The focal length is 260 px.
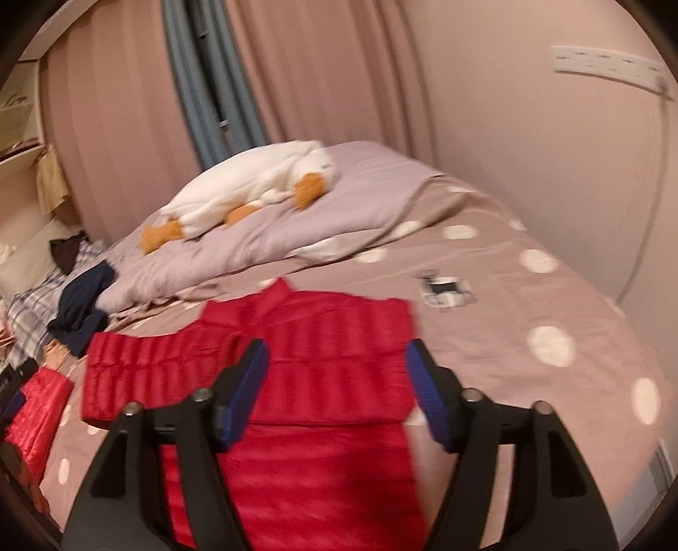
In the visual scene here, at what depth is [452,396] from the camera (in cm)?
7.5

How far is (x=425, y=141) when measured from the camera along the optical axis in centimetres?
129.5

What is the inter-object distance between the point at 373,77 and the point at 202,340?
1.410 metres

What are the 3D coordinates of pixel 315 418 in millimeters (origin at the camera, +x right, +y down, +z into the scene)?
(-26, 149, 248)

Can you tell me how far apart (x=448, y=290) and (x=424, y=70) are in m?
1.359

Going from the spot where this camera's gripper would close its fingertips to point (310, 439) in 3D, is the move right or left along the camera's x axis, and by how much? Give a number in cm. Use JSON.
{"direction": "left", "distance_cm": 3.1}

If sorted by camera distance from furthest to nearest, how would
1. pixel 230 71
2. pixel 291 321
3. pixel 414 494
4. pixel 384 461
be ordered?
pixel 230 71 > pixel 291 321 > pixel 384 461 > pixel 414 494

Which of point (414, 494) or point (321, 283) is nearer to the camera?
point (414, 494)

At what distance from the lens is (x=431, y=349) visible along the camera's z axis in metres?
0.316

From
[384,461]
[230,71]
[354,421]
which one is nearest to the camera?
[384,461]

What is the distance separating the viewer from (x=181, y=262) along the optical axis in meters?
0.557

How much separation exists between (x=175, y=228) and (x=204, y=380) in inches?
22.67

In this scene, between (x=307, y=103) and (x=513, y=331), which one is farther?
(x=307, y=103)

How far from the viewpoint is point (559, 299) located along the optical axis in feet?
0.969

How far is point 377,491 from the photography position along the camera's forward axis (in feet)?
0.576

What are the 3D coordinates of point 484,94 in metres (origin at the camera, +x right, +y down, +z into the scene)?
(0.599, -0.755, 0.753)

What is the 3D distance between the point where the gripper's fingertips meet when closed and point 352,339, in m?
0.194

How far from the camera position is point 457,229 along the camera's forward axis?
51.7cm

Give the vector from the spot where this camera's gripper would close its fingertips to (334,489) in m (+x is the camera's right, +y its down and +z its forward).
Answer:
(-0.006, 0.160, 0.054)

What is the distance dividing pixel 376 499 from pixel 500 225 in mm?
559

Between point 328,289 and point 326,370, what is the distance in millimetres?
195

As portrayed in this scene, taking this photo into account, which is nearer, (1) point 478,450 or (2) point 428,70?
(1) point 478,450

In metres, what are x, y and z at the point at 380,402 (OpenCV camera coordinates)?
(0.042, 0.129, 0.245)

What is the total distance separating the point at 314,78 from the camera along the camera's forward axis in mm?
1020

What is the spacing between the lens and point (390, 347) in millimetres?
294

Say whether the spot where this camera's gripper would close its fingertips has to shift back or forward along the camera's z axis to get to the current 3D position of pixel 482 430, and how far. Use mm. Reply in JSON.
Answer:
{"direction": "back", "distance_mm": 72}

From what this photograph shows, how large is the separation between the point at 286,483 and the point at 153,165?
1.581 meters
